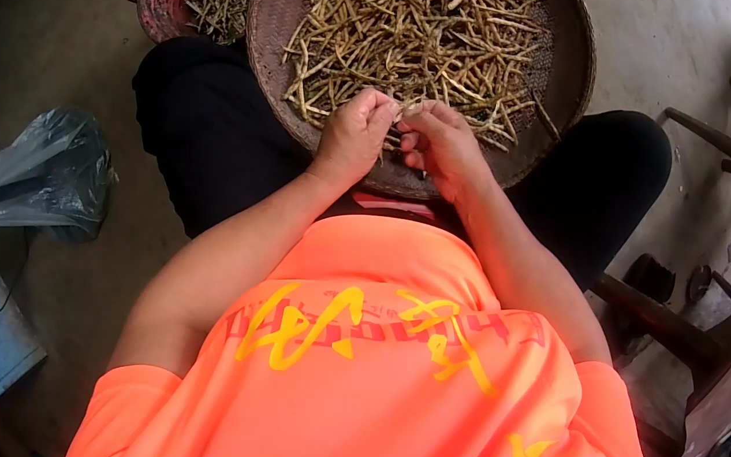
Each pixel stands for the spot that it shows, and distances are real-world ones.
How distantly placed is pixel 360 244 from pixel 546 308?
19.4 cm

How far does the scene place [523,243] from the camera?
33.4 cm

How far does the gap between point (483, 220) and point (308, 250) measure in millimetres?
182

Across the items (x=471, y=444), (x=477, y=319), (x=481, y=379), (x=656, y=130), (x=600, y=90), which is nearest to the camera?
(x=471, y=444)

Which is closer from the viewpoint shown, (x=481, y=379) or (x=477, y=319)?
(x=481, y=379)

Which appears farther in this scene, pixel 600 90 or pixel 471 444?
pixel 600 90

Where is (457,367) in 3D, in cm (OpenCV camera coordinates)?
(5.7, 8.3, 19.8)

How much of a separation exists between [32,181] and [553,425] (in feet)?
3.65

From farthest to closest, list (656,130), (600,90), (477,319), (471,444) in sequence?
(600,90) > (656,130) > (477,319) > (471,444)

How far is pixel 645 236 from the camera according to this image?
0.80 m

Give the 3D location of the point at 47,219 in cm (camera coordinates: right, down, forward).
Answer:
(-82.5, -4.3, 64.5)

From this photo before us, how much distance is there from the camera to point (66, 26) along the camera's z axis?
2.045 ft

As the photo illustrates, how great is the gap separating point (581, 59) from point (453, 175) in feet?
0.98

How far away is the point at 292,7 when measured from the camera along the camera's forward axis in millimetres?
429

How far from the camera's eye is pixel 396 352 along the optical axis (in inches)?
8.00

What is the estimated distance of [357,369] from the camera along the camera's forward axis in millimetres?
187

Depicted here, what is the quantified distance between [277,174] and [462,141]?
0.669ft

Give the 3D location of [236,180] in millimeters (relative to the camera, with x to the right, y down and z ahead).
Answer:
(-143, -55, 377)

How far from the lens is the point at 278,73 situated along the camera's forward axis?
44.0 centimetres

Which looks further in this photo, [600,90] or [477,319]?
[600,90]

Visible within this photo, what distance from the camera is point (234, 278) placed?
306 mm

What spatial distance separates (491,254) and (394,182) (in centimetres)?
17.3

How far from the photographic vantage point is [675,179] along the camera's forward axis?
2.435 ft
